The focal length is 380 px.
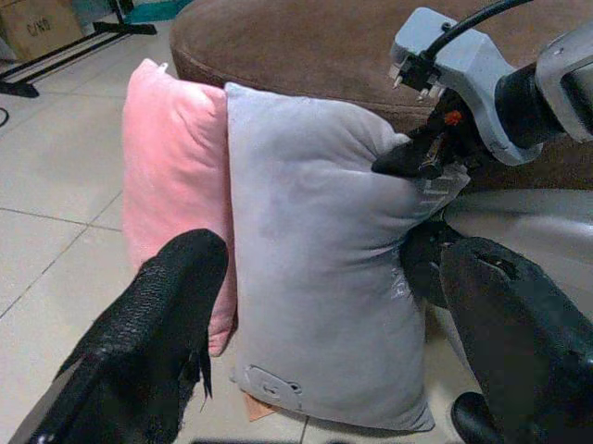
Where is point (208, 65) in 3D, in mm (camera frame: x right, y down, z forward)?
(-121, -204, 491)

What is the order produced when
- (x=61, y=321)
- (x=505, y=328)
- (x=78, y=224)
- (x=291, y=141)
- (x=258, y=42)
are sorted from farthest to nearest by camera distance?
1. (x=78, y=224)
2. (x=61, y=321)
3. (x=258, y=42)
4. (x=291, y=141)
5. (x=505, y=328)

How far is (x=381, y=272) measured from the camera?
386 millimetres

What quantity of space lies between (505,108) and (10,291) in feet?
2.853

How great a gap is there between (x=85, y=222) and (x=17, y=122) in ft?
2.101

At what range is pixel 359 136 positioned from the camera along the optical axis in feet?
1.122

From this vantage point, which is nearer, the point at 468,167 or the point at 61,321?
the point at 468,167

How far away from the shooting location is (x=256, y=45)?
454 millimetres

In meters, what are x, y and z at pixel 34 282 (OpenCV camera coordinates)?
(-0.524, 0.120, 0.735)

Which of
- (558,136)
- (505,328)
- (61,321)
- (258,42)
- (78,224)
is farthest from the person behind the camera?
(78,224)

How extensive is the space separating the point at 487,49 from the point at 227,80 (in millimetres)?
322

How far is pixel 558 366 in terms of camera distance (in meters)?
0.061

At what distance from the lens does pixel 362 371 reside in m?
0.434

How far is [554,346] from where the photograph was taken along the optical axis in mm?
62

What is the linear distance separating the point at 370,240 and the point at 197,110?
23.8 centimetres

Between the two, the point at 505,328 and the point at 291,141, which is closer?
the point at 505,328

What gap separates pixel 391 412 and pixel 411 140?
35.2cm

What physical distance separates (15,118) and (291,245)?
130.2 cm

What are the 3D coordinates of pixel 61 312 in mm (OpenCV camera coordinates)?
(-435, 164, 679)

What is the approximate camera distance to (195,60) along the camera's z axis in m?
0.508

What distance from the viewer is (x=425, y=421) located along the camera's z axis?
525mm

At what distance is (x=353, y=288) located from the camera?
0.387 metres

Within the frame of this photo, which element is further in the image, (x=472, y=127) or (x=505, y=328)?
(x=472, y=127)
